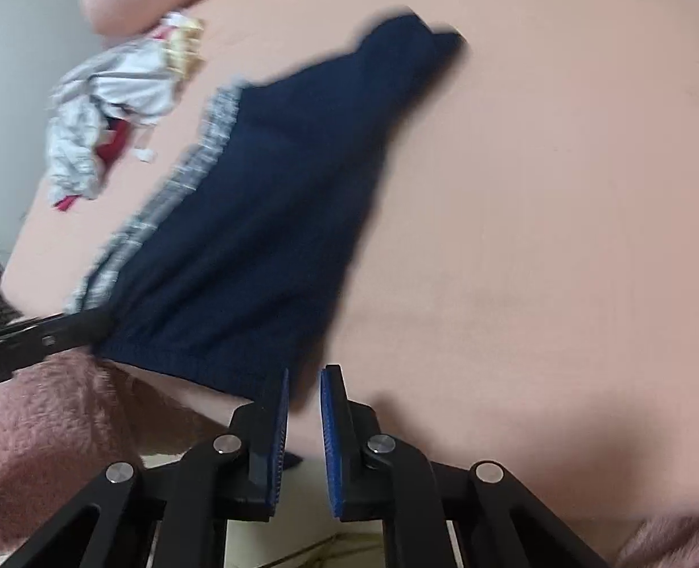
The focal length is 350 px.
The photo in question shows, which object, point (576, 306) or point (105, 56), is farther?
point (105, 56)

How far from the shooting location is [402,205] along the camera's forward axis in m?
0.171

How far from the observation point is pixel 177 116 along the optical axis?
0.315 m

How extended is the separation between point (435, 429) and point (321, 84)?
203 mm

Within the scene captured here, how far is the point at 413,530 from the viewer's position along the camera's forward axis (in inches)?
1.99

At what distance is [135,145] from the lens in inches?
13.49

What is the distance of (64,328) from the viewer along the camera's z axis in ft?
0.510

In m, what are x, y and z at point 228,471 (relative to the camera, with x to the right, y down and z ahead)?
(-0.025, 0.041, 0.065)

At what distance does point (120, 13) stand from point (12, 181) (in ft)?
3.568

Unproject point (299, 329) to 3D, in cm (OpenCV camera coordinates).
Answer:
(-2.3, 2.1, 15.9)

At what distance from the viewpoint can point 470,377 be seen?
0.133 meters

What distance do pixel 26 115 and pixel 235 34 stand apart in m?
1.563

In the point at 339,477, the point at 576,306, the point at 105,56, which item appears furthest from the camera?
the point at 105,56

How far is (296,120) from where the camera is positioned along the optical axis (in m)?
0.193

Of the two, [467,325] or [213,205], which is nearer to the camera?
[467,325]

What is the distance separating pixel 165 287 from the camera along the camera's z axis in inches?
6.67

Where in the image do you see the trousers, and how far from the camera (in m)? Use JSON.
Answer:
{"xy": [262, 230], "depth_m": 0.169}

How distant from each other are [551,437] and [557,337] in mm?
39
